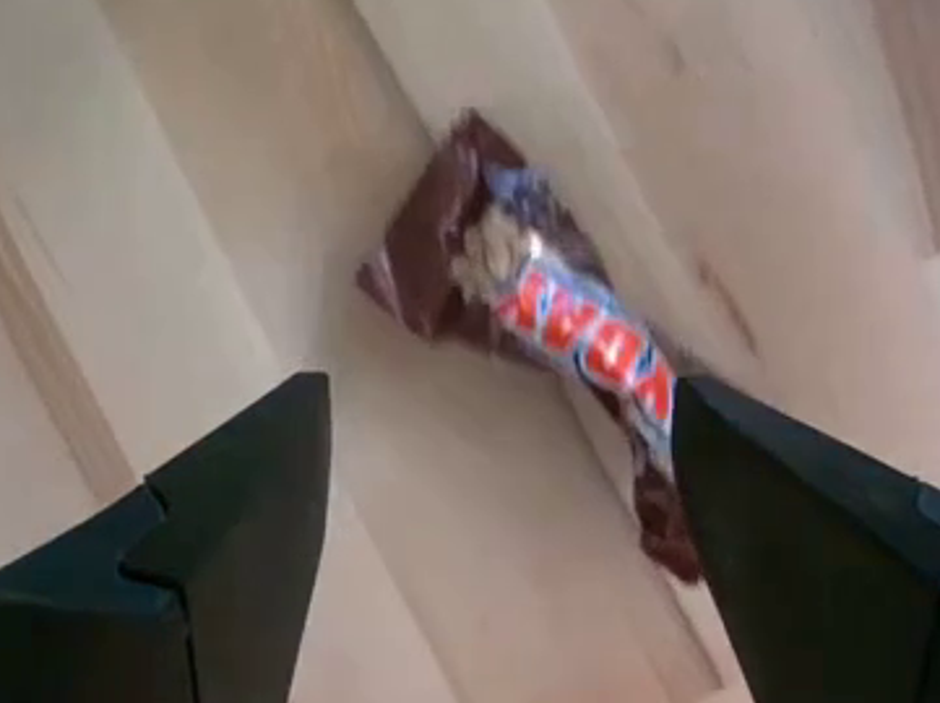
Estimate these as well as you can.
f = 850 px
- fingertip plane to the dark brown candy bar located at column 537, row 334: 50 millimetres
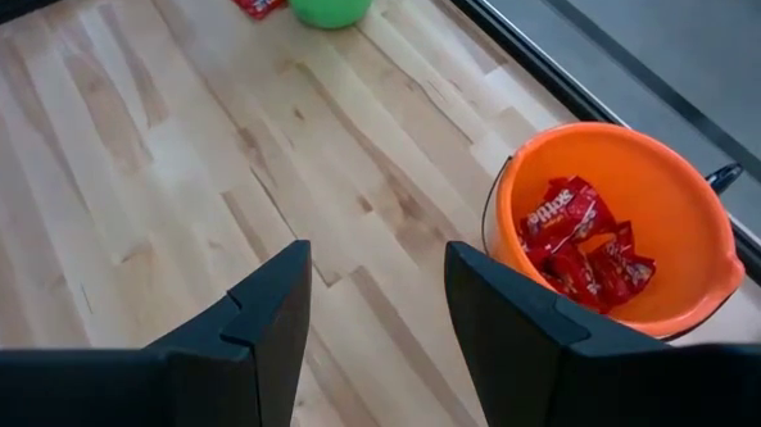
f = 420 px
- fingertip plane to the orange bucket located at column 700, row 242: 186 millimetres
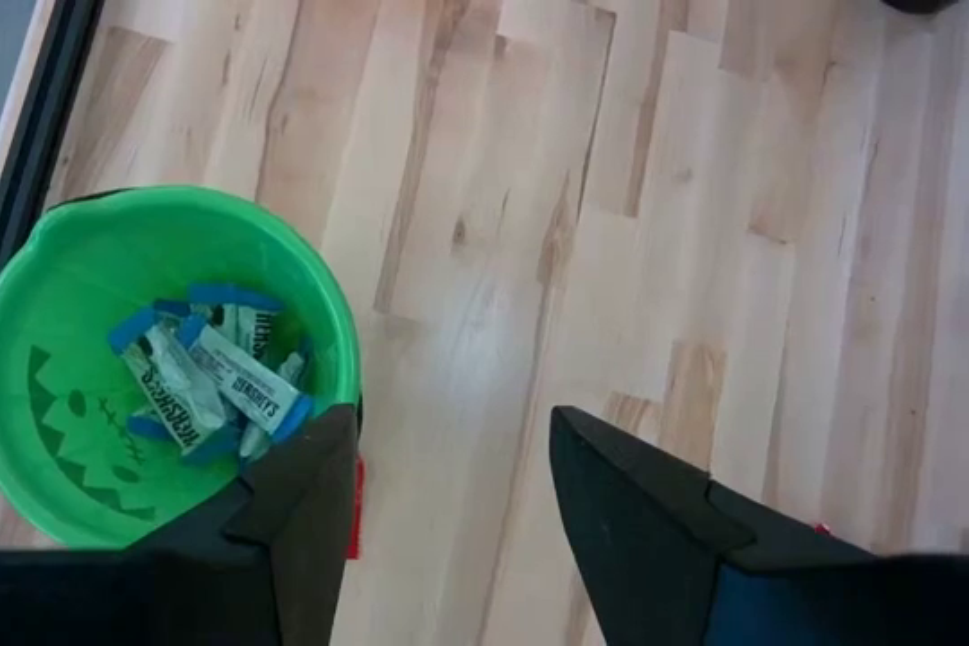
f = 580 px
- fingertip plane to the green bucket located at column 42, row 359: 162 millimetres
